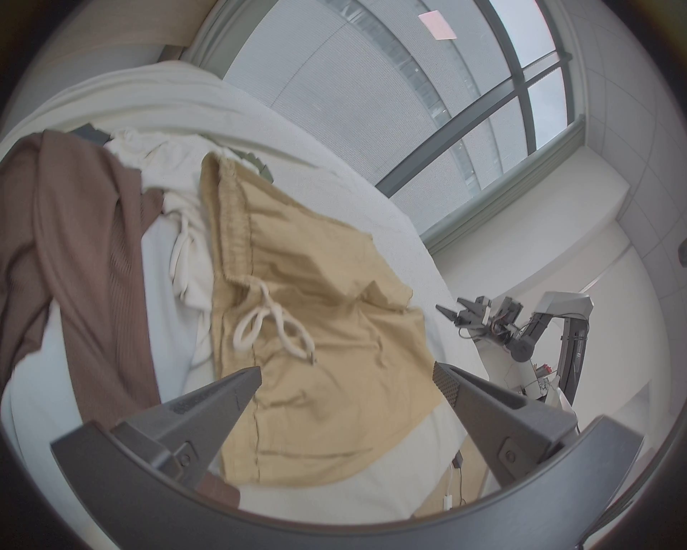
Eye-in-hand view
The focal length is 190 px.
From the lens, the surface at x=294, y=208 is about 322 mm away.
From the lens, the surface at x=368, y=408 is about 223 mm away.
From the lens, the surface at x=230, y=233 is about 152 mm away.
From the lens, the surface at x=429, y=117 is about 1019 mm away.
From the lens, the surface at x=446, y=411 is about 352 mm away.
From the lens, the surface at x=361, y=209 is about 675 mm away.
